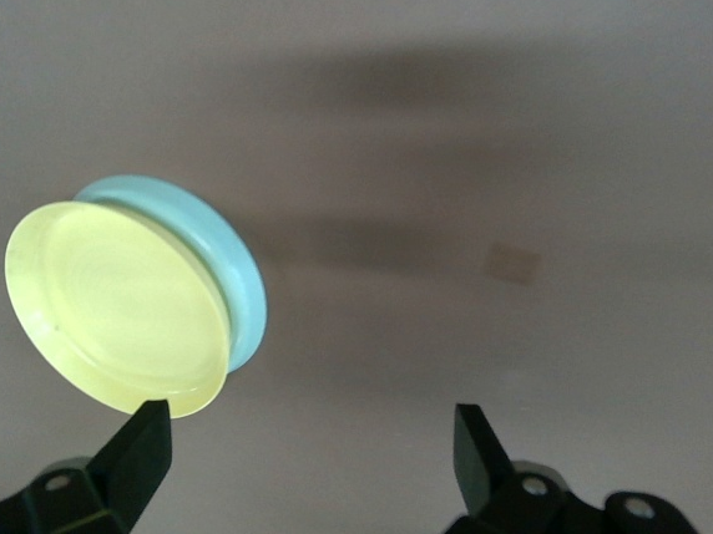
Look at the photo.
Input: Still short of the yellow plate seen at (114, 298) after the jaws advance 40 cm straight ahead? True or false?
Output: false
Input: State the lateral offset of the yellow plate with respect to the gripper tips. Round it. Tell me briefly.
Output: Approximately 16 cm left.
